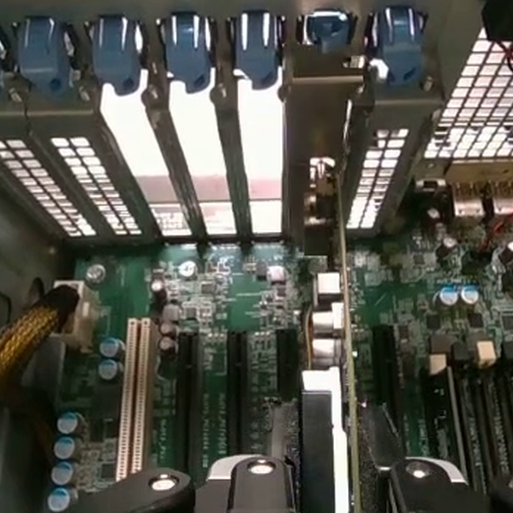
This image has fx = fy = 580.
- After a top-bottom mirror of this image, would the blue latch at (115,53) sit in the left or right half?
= left
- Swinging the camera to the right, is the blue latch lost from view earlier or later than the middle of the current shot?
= earlier
